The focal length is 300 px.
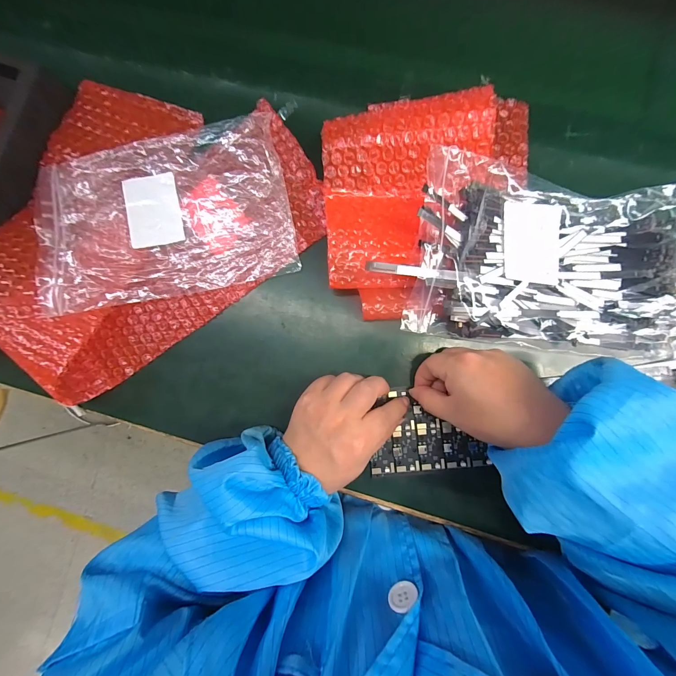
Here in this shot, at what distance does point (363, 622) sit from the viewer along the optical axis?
0.183 metres

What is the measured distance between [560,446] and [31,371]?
39.9cm

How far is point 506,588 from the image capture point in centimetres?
19.5

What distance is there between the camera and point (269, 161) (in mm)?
284

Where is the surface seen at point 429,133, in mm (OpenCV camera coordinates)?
(76, -171, 253)

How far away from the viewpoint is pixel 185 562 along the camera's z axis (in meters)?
0.204

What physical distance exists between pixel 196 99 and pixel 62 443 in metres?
1.191

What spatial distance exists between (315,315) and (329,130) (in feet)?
0.529

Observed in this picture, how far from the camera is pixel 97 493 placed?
104.2 centimetres

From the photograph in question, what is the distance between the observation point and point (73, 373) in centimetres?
28.7

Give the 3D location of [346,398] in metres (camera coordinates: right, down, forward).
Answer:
(0.007, 0.049, 0.243)

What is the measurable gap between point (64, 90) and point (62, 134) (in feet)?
0.144

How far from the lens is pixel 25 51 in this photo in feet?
0.963

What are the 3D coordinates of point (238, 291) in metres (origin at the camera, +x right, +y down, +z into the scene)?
(-0.097, -0.045, 0.293)

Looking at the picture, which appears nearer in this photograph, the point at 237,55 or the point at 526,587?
the point at 526,587

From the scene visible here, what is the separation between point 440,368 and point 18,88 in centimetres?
46.6

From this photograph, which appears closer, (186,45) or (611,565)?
(611,565)

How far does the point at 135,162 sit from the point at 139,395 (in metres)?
0.230

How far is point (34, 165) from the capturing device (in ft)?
0.984

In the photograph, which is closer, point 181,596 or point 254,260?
point 181,596

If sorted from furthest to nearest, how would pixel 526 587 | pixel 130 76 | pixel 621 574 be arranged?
pixel 130 76, pixel 526 587, pixel 621 574

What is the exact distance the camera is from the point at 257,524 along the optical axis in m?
0.207

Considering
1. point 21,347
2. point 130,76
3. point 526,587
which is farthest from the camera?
point 130,76
